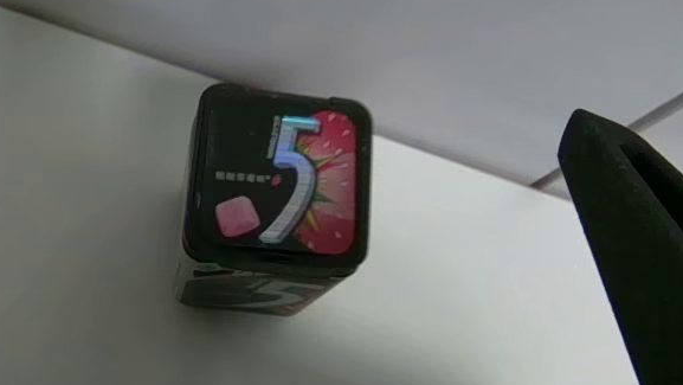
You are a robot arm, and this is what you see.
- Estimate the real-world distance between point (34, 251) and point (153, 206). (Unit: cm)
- 3.9 centimetres
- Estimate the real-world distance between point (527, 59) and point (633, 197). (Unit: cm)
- 10.5 centimetres
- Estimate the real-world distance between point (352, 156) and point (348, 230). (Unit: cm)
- 1.7 centimetres
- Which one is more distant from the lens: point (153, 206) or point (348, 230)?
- Point (153, 206)
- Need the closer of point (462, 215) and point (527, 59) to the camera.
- Point (527, 59)
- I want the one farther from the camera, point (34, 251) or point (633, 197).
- Point (34, 251)
